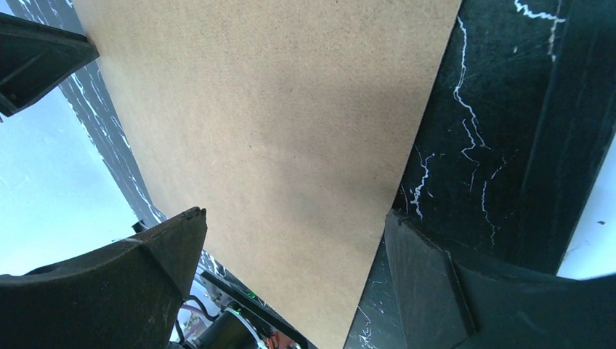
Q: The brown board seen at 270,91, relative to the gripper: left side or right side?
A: left
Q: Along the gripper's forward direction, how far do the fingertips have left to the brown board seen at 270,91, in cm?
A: 5.7 cm
